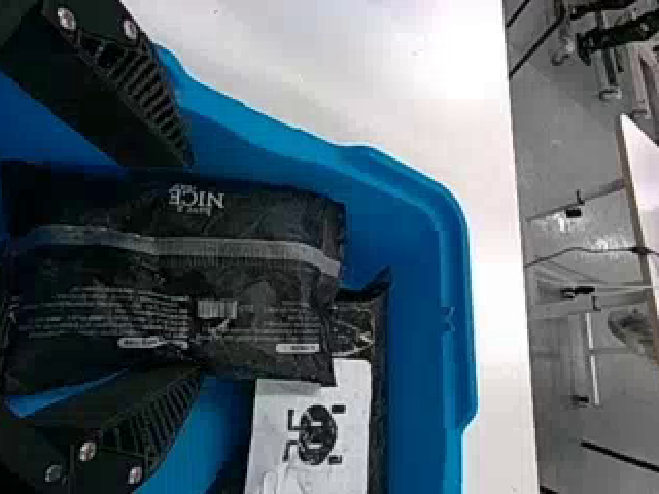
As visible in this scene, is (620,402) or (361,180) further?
(620,402)

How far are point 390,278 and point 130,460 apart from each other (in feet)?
0.522

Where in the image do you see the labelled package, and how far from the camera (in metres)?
(316, 427), 0.205 metres

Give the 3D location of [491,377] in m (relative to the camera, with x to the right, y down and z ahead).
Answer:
(0.129, 0.104, 0.347)

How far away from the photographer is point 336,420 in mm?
209

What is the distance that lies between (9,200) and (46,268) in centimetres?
3.6

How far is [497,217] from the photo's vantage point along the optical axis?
0.406 m

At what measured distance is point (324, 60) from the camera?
31.5 cm

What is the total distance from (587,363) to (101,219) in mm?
2108

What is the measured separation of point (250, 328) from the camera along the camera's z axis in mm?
179

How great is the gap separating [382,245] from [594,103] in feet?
10.376

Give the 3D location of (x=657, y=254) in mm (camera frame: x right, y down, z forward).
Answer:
(628, 14, 805)

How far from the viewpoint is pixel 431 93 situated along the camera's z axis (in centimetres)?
38.5

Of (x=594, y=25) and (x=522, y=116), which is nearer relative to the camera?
(x=522, y=116)

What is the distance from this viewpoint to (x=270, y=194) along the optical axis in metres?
0.197

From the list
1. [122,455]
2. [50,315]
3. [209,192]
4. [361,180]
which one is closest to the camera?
[122,455]

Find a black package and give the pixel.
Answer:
(178, 283)

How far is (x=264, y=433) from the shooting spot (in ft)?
0.649

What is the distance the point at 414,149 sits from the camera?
355mm
